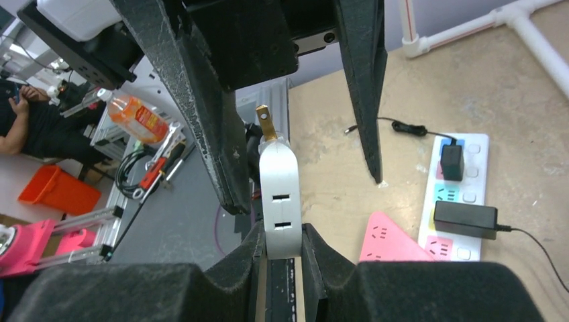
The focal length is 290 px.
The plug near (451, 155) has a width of 3 cm.
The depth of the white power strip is 41 cm.
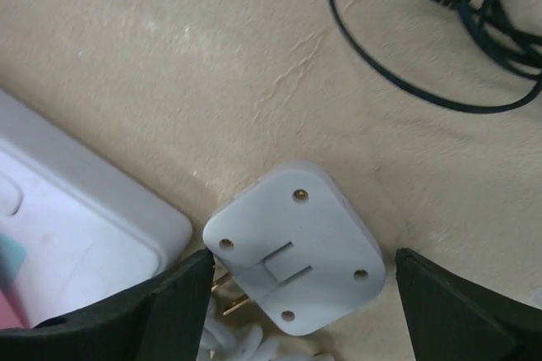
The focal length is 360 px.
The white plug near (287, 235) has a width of 5 cm.
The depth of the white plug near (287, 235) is 13 cm.
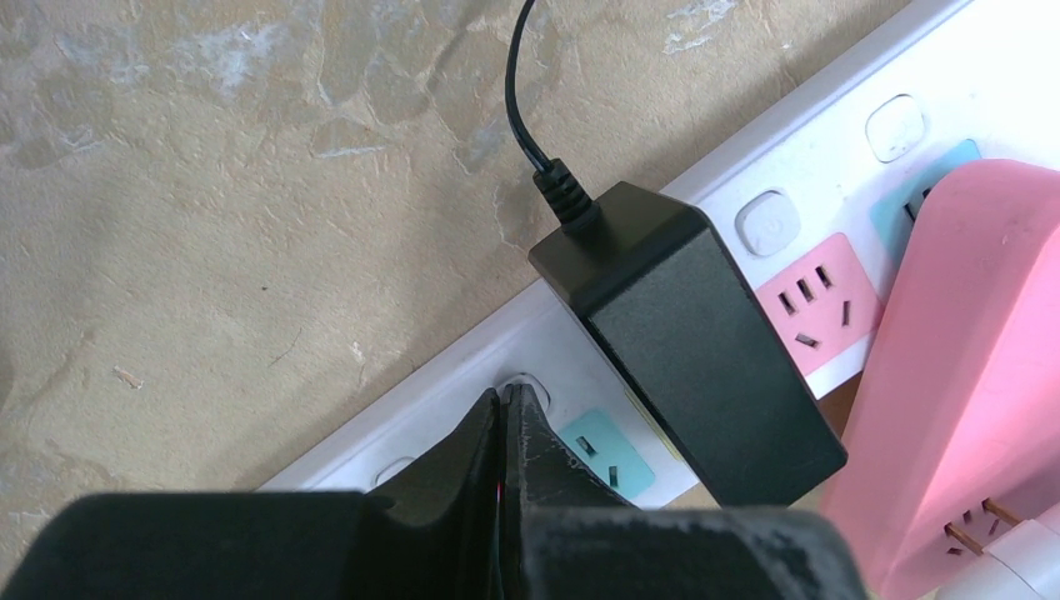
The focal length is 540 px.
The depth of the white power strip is 14 cm.
